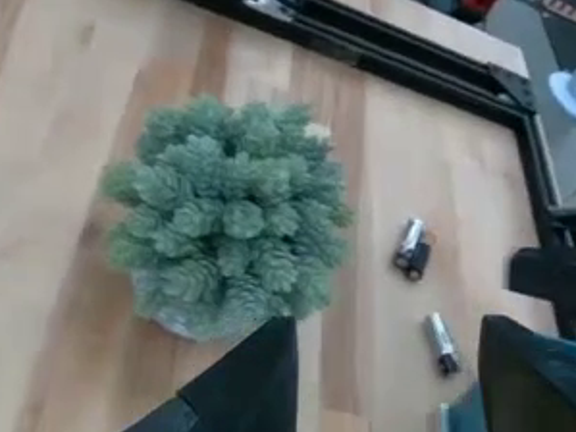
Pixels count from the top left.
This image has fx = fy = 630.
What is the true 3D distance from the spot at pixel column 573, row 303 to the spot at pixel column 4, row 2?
About 48.4 centimeters
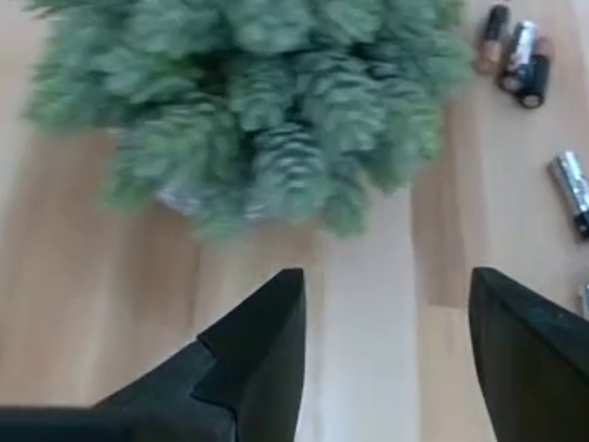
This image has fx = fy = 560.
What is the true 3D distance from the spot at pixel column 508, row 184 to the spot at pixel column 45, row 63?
About 23.2 centimeters
